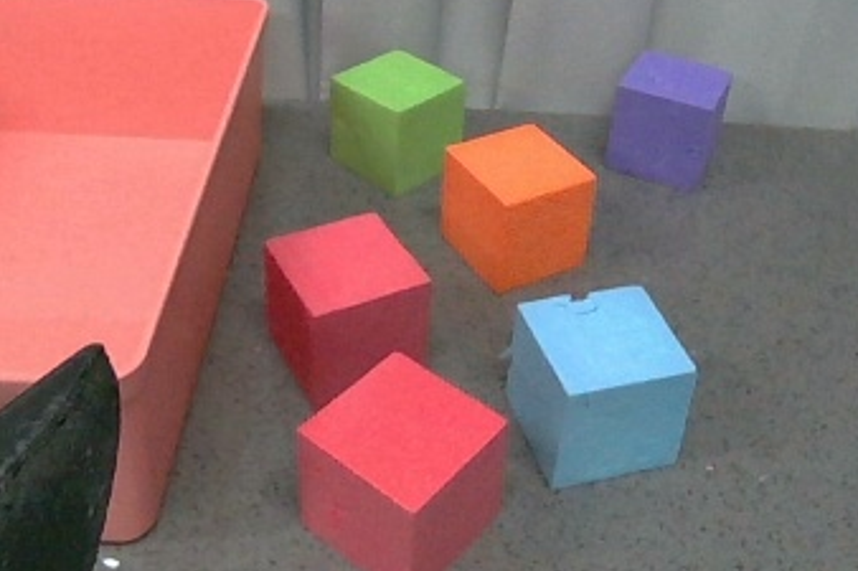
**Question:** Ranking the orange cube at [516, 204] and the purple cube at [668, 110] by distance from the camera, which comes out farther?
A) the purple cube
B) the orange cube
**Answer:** A

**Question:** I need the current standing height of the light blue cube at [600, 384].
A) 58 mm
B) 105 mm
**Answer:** A

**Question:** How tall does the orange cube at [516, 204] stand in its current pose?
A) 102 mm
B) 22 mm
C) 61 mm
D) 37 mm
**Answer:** C

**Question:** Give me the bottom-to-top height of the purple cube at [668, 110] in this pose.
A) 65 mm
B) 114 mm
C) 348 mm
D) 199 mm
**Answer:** A

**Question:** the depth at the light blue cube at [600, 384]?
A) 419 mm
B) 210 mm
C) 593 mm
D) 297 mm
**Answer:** A

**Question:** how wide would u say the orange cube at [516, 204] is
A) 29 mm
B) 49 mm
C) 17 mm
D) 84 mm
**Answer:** D

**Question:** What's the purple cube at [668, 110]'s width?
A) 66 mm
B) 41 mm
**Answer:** A

